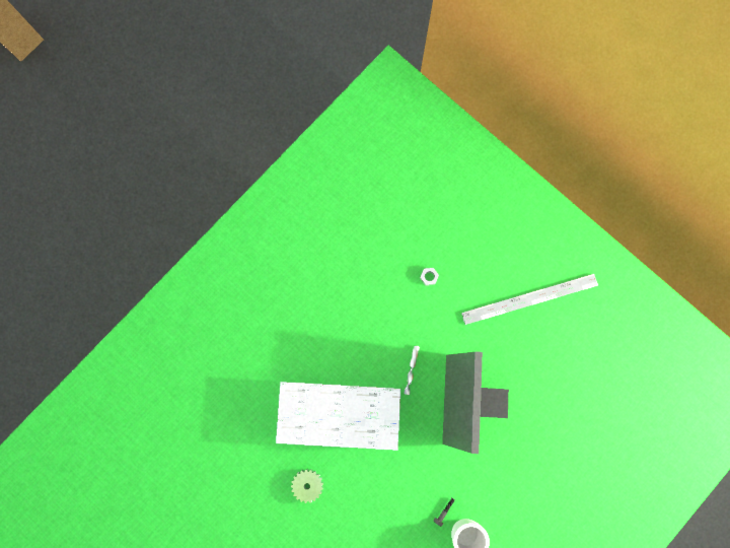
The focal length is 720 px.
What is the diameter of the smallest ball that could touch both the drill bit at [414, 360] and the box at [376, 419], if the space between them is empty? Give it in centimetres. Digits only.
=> 0.8
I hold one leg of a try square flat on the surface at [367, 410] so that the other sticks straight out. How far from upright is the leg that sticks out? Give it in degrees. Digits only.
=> 0
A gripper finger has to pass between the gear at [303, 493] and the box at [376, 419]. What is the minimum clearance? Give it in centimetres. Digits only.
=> 4.0
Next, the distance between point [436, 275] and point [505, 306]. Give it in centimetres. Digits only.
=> 12.0
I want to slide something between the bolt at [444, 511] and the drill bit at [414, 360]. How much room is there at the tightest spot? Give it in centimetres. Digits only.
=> 16.6
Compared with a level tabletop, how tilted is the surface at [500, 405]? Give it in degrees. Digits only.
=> 0
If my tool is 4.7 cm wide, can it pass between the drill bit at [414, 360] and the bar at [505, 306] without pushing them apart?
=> Yes
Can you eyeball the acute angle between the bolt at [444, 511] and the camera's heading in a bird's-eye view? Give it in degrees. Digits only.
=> 35
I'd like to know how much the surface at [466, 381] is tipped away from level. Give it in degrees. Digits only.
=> 80
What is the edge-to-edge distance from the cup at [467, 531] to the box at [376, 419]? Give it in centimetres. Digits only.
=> 14.0
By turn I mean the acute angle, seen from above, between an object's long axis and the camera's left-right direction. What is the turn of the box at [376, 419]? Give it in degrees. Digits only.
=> 3
